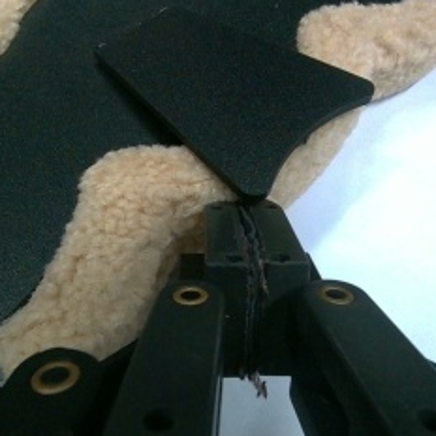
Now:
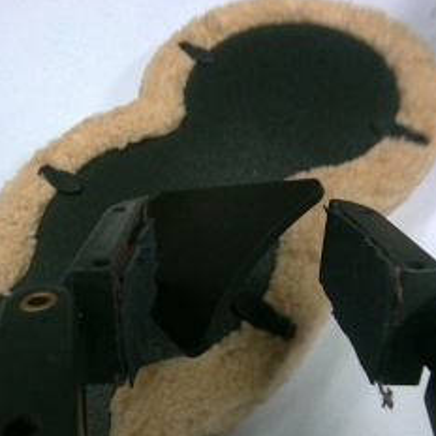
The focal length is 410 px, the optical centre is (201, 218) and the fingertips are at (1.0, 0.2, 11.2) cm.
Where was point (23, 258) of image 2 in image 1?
[0, 37]
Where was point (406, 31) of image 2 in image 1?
out of view
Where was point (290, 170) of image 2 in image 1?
[315, 1]
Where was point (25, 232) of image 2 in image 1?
[7, 13]
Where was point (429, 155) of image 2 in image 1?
out of view
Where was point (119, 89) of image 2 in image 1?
out of view
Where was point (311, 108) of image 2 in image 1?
out of view
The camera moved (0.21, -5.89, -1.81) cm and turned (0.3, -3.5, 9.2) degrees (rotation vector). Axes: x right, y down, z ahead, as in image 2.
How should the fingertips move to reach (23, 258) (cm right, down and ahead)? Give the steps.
Same point in image 1: (0, 37)
Lens distortion: small
Without the rotation = (0, 37) rotated by (-0.3, 3.5, -9.2) degrees = (5, 76)
Parallax in y = 76 - 258 = -182 px
Pixels from centre = 76 - 218 = -142 px
Depth = (focal length * move down - pixels from centre * move ahead) / parallax = (410 * (-5.89) - (-142) * (-1.81)) / (-182) = (-2414.9 - 257.02) / (-182) = -2671.92 / (-182) = 14.7 cm
Right of the camera = (x - centre x) * depth / focal length = (23 - 201) * 14.7 / 410 = -6.4 cm
Down from the camera = (y - centre y) * depth / focal length = (258 - 218) * 14.7 / 410 = 1.4 cm
From the fingertips = (right, down, depth) - fingertips = (-6.4, 1.4, 14.7) - (1.0, 0.2, 11.2) = (-7.4, 1.2, 3.5) cm
Between the fingers? no
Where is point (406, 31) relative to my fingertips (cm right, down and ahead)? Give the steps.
Same point in image 1: out of view, so can't triangulate
Depth ~ 17.9 cm
Right of the camera ~ 9.1 cm
Down from the camera ~ -8.3 cm
From the fingertips = (right, down, depth) - fingertips = (9.1, -8.3, 17.9) - (1.0, 0.2, 11.2) = (8.1, -8.5, 6.7) cm
Between the fingers? no
